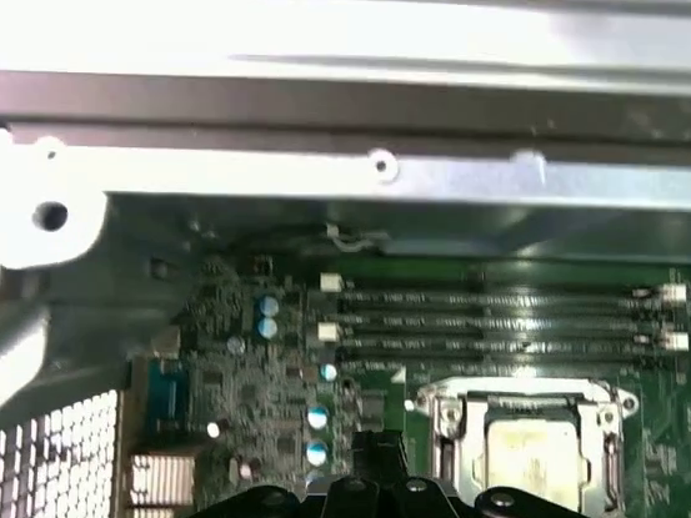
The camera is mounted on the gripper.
The distance separating the surface at <330, 468> and the surface at <586, 49> is roughly 25.1 centimeters.
The scene depth at the surface at <330, 468> is 21.5 centimeters.
The z-distance from the camera to the surface at <565, 18> is 26.6 centimeters.
